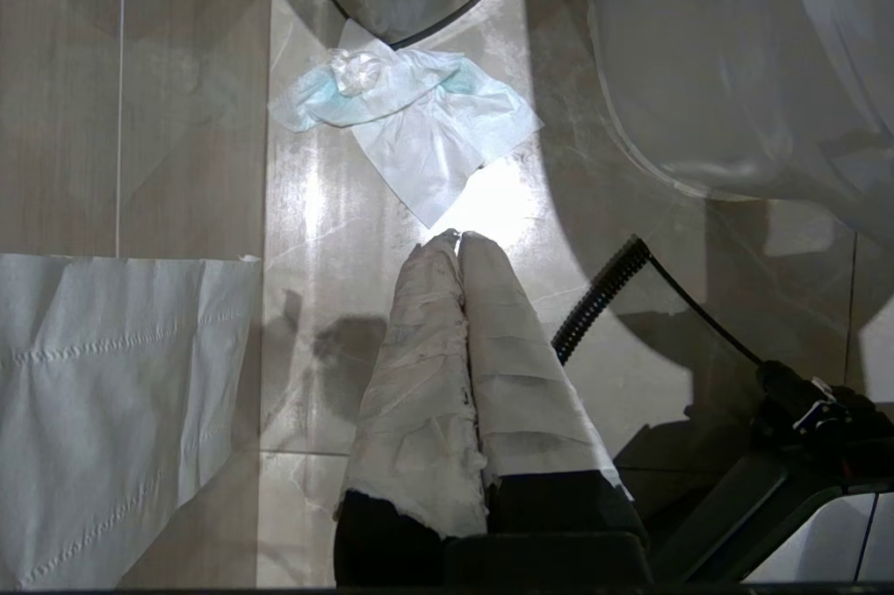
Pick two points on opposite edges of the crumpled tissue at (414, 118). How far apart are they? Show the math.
Actual size ≈ 19.5 cm
Edge pixels: (328, 59), (482, 166)
Size in pixels = √((482 - 328)² + (166 - 59)²) = 188 px
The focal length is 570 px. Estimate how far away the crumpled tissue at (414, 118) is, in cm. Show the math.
Distance from the camera = focal length × actual size / size in pixels = 570 × 19.5 / 188 = 59.1 cm
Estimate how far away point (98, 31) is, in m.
0.305
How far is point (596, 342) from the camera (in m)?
0.600
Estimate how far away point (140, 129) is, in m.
0.353
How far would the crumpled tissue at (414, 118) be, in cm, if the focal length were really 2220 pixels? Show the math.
Distance from the camera = focal length × actual size / size in pixels = 2220 × 19.5 / 188 = 230.3 cm
